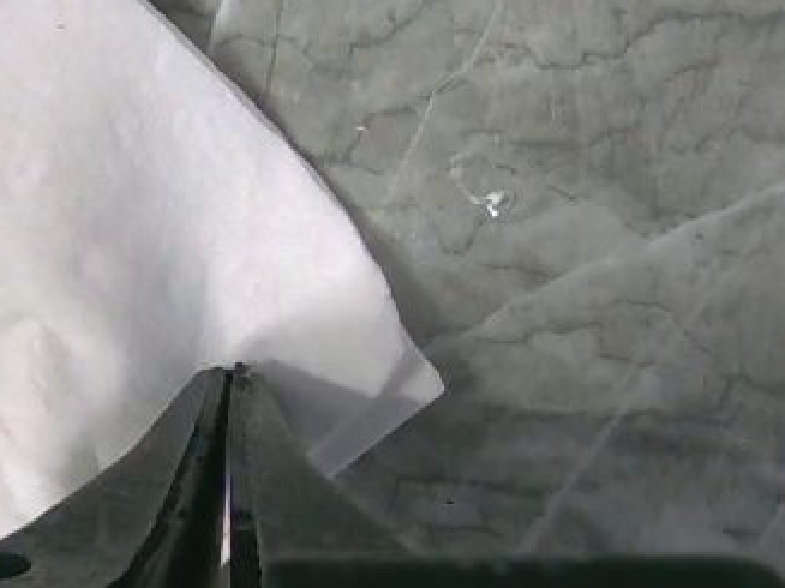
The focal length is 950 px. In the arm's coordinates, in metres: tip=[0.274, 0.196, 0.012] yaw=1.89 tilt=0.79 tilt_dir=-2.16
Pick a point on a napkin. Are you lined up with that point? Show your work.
Napkin: at (46, 193)
Spot straight below the gripper: (243, 385)
Gap right in the image ~ -0.029 m
Gap up in the image ~ 0.032 m
Image right, in the arm's axes = (cos(yaw), sin(yaw)) = (cos(1.89), sin(1.89)) = (-0.314, 0.949)
Image up, in the arm's axes = (-sin(yaw), cos(yaw)) = (-0.949, -0.314)
Move = gap right * image right + gap up * image up = -0.029 * (-0.314, 0.949) + 0.032 * (-0.949, -0.314) = (-0.021, -0.038) m
New position = tip + move = (0.274, 0.196) + (-0.021, -0.038) = (0.253, 0.158) m
Distance to move = sqrt((-0.021)**2 + (-0.038)**2) = 0.043 m
Lined up (within 0.02 m)? 0.043 >= 0.02, so no
